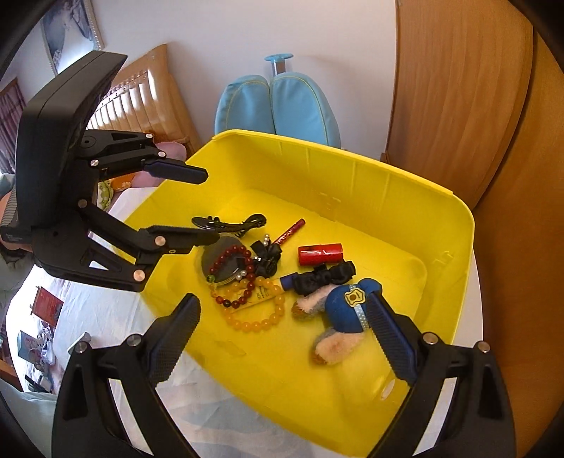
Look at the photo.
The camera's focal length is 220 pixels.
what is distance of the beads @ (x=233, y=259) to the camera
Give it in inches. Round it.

About 10 in.

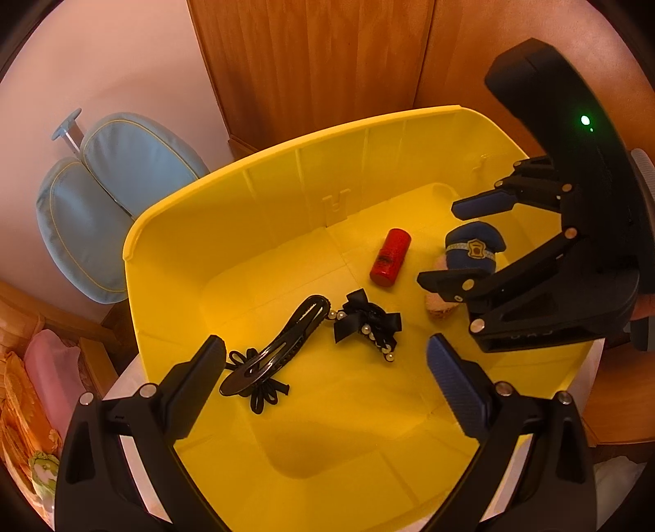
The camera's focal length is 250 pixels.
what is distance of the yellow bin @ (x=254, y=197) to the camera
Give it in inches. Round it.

About 7 in.

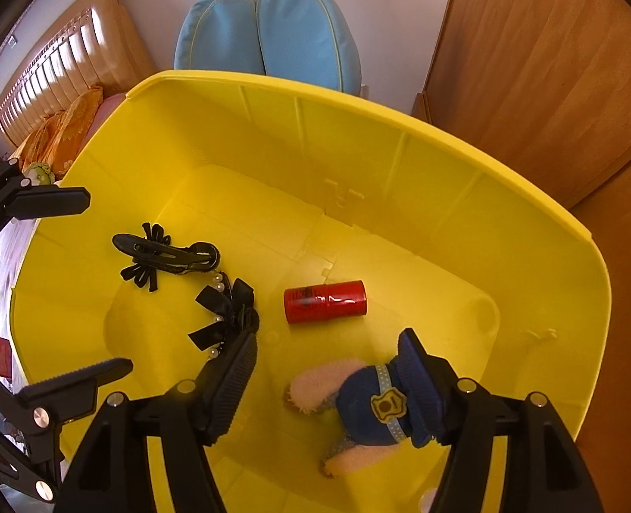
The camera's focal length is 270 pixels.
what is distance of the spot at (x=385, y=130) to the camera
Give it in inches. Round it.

About 4 in.

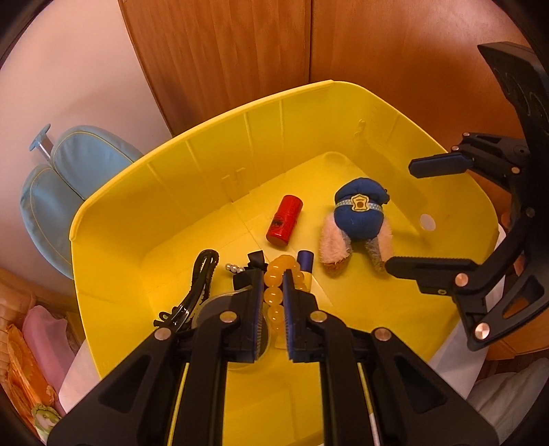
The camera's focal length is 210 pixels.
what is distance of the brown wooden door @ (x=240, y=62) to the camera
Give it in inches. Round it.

About 14 in.

